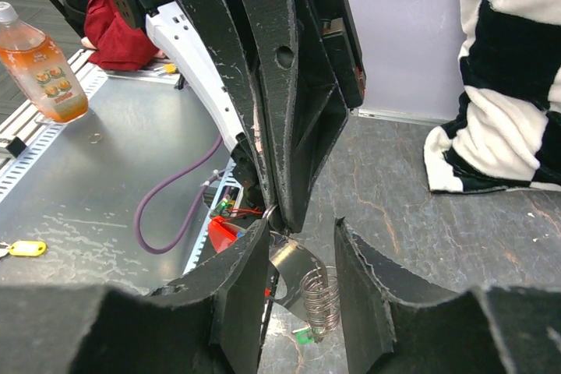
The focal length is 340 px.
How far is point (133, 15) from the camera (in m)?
0.411
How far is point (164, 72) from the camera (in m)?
0.749
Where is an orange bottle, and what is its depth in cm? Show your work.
Pixel: (32, 58)
Endpoints: (12, 76), (56, 45)
Span in the image = sqrt((56 - 12)^2 + (76 - 45)^2) = 54 px
Real span: about 8.6 cm
Distance = focal length * real span / span in the image = 340 * 8.6 / 54 = 54.1 cm
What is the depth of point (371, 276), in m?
0.084
